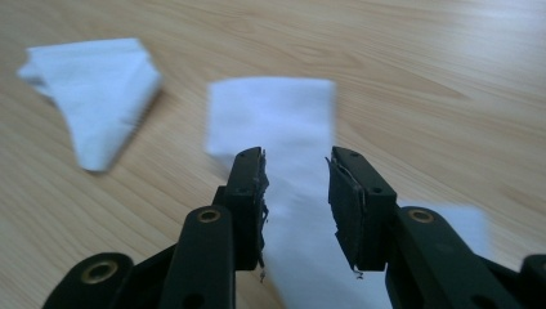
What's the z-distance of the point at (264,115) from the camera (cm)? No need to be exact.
20
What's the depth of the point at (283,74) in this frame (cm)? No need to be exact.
22
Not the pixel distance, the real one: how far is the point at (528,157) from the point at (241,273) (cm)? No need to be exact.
18
